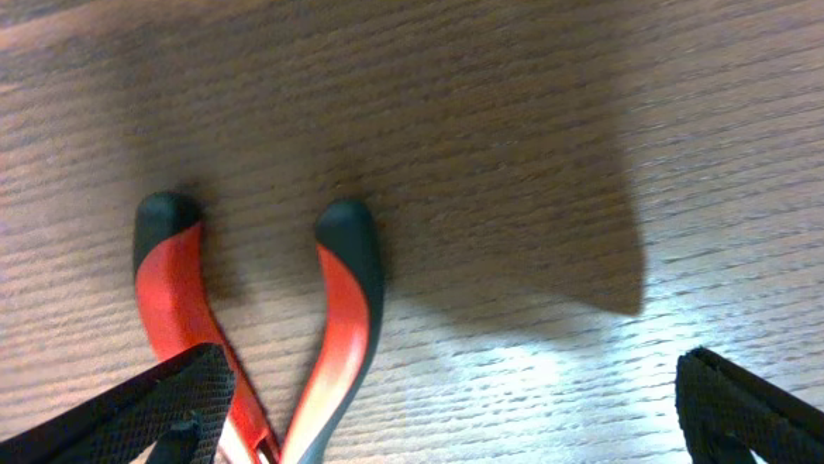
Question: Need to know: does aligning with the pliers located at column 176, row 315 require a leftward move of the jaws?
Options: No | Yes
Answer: Yes

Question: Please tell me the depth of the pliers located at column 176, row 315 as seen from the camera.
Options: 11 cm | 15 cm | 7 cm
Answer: 11 cm

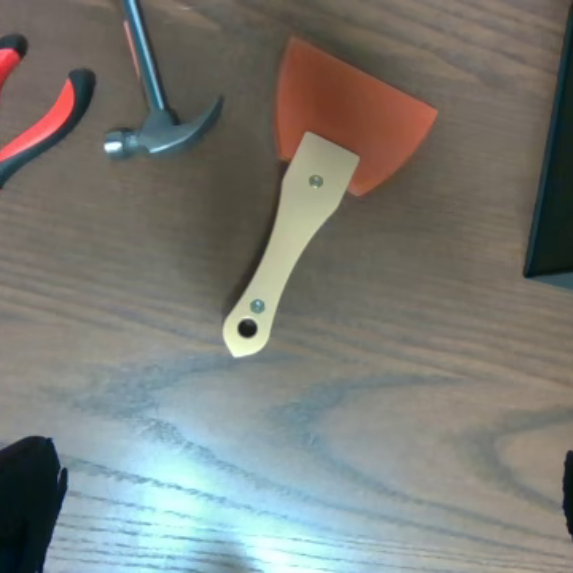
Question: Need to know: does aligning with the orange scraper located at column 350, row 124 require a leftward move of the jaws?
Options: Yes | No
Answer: No

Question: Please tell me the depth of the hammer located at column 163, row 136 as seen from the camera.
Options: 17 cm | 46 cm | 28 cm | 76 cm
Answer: 28 cm

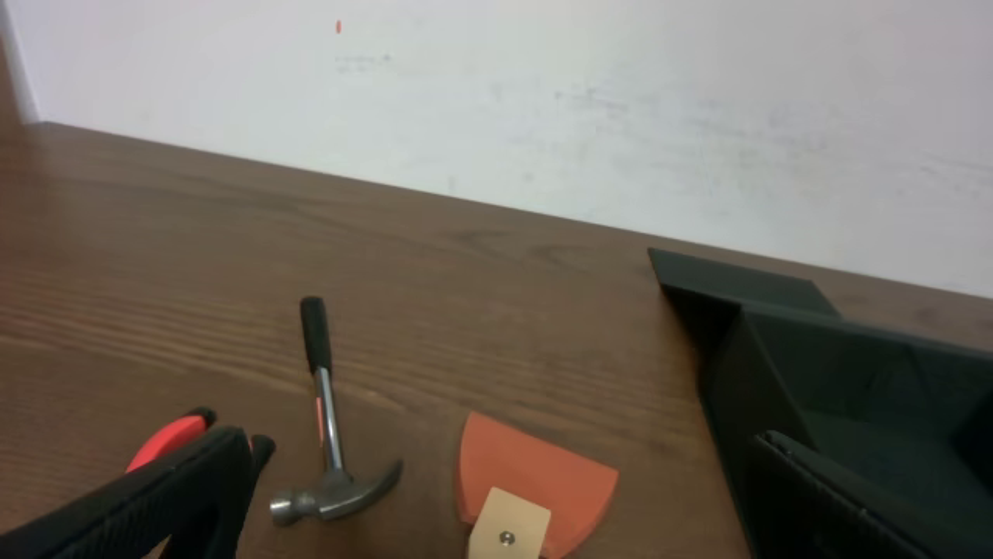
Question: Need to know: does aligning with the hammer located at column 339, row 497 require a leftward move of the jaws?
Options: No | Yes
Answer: Yes

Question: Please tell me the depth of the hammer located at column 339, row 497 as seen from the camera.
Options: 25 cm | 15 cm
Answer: 25 cm

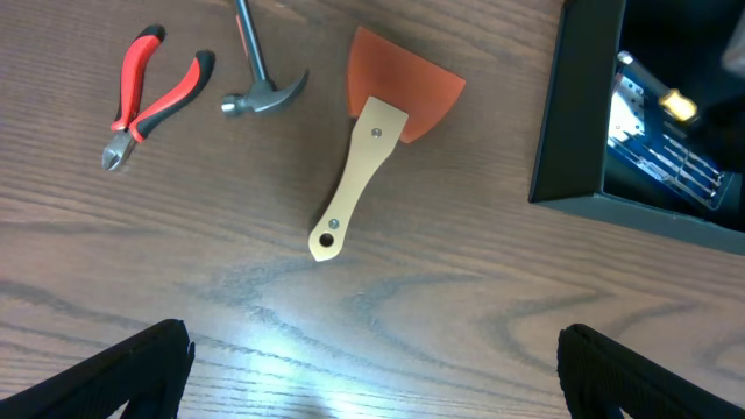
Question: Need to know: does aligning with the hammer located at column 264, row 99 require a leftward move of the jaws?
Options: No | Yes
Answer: Yes

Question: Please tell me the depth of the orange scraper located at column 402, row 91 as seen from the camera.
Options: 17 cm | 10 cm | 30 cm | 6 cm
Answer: 30 cm

